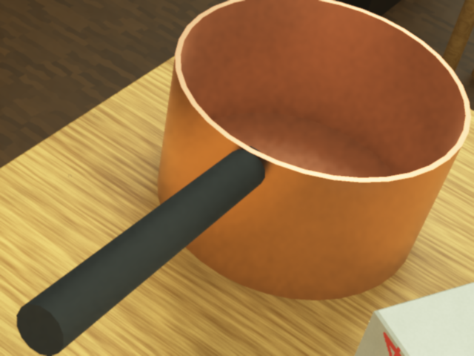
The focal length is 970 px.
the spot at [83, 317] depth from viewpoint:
365 mm
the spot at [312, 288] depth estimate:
545 mm
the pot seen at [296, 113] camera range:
666 mm
